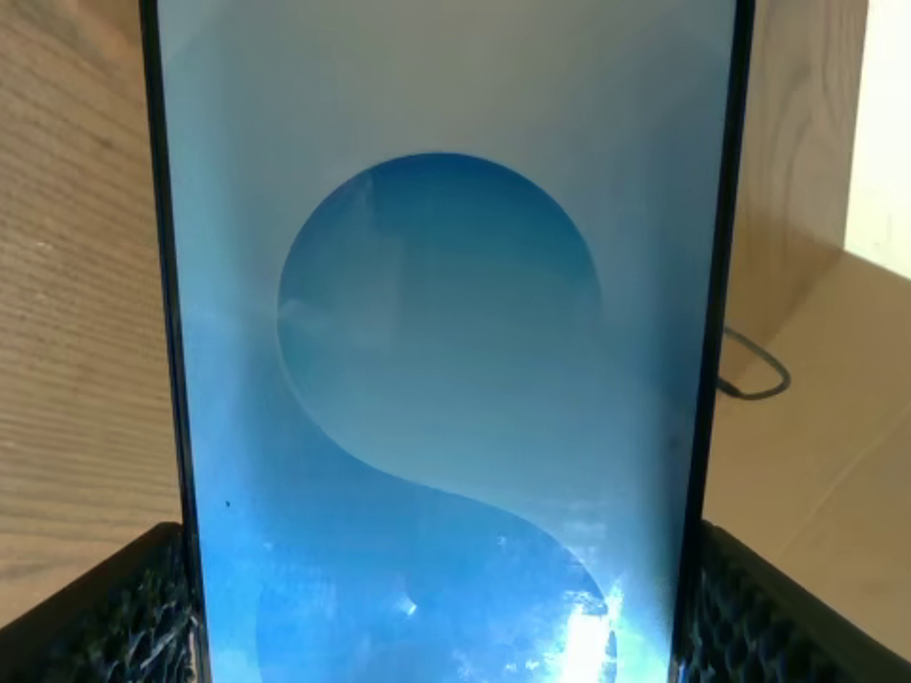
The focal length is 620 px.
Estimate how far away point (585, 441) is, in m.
0.087
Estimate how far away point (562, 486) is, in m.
0.088
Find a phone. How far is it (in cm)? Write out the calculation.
Position in the image: (448, 164)
Endpoints: (169, 341), (718, 341)
Apparent size = 718 - 169 = 549 px
Real size ≈ 7.5 cm
Depth = focal length × real size / apparent size = 620 × 7.5 / 549 = 8.5 cm
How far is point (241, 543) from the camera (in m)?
0.092
